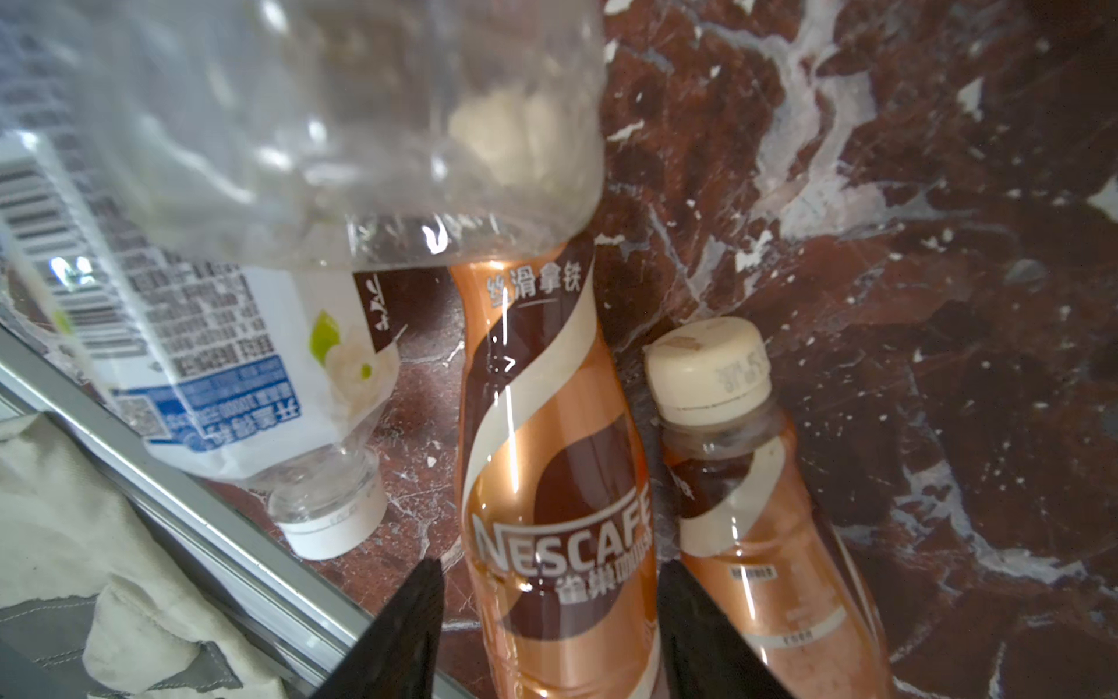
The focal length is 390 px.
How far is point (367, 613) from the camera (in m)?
0.20
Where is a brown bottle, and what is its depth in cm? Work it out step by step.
Location: (553, 474)
Endpoints: (457, 480), (645, 465)
Apparent size = √((645 - 457)² + (480 - 465)²) = 189 px
Real size ≈ 4.9 cm
Depth = focal length × real size / apparent size = 390 × 4.9 / 189 = 10.1 cm
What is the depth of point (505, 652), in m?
0.10
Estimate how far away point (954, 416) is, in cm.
13.3
